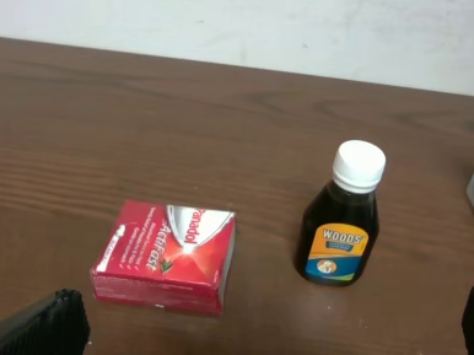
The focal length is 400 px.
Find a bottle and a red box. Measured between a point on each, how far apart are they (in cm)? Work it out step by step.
Bottle: at (340, 226), depth ≈ 26.2 cm
Red box: at (162, 264), depth ≈ 26.1 cm
Difference across the image ≈ 11.9 cm
Depth difference = 26.2 - 26.1 = 0.1 cm
Straight-line distance = √(difference across the image² + depth difference²) = √(11.9² + 0.1²) = 11.9 cm
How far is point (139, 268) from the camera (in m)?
0.257
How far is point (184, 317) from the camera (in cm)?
26.8
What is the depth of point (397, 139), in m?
0.483
